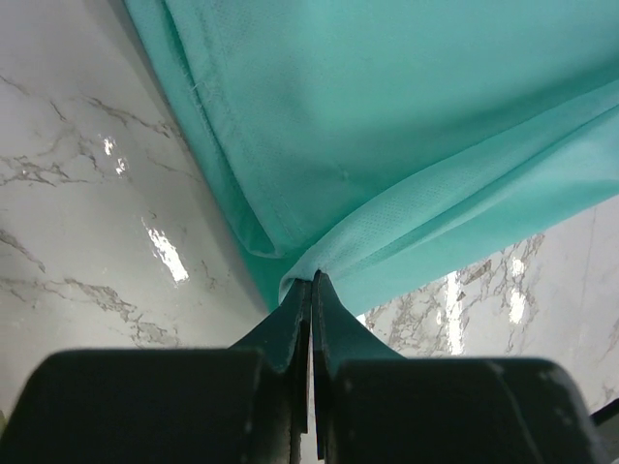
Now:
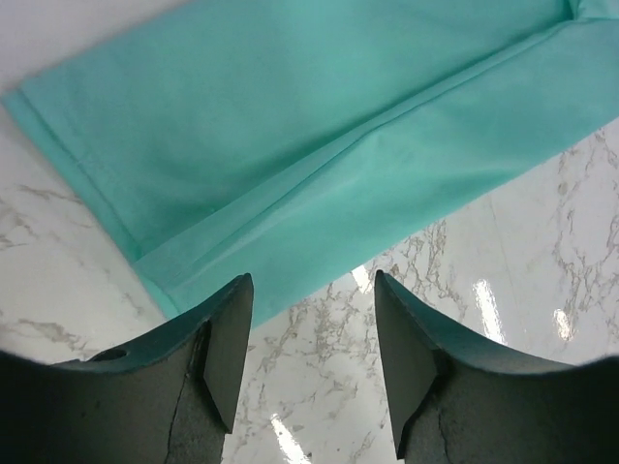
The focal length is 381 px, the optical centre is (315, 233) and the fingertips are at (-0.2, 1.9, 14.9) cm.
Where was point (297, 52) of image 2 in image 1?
out of view
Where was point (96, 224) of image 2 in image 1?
[185, 168]
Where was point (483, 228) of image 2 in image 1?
[581, 231]
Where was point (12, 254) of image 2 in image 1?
[66, 192]
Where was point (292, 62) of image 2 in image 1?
out of view
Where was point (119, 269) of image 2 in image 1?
[199, 229]
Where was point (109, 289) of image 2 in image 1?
[182, 252]
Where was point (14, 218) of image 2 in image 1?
[76, 143]
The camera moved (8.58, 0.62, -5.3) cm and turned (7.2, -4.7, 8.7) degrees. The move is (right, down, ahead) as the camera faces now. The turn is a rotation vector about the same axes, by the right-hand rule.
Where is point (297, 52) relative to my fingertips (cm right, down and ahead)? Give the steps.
In image 1: out of view, so can't triangulate
Estimated depth ≈ 24.5 cm
Right of the camera = (x − centre x) × depth ÷ focal length = (297 − 315) × 24.5 ÷ 381 = -1.2 cm
Down from the camera = (y − centre y) × depth ÷ focal length = (52 − 233) × 24.5 ÷ 381 = -11.6 cm
From the fingertips = (right, down, depth) − fingertips = (-1.2, -11.6, 24.5) − (-0.2, 1.9, 14.9) = (-1.0, -13.5, 9.6) cm
Between the fingers? no
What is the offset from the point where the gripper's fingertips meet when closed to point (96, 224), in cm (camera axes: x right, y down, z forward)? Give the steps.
In image 1: (185, 168)
Lens distortion: small
Corrected for the turn = (185, 168) rotated by (-7.2, 4.7, -8.7) degrees = (216, 235)
Parallax in x = 216 − 96 = 120 px
Pixels from centre = 216 − 315 = -99 px
Depth = (focal length × move right − pixels from centre × move ahead) ÷ parallax = (381 × 8.58 − (-99) × (-5.3)) ÷ 120 = (3268.98 − 524.7) ÷ 120 = 2744.28 ÷ 120 = 22.9 cm
Right of the camera ≈ -13.4 cm
Down from the camera ≈ -0.6 cm
From the fingertips = (right, down, depth) − fingertips = (-13.4, -0.6, 22.9) − (-0.2, 1.9, 14.9) = (-13.2, -2.5, 8.0) cm
Between the fingers? no
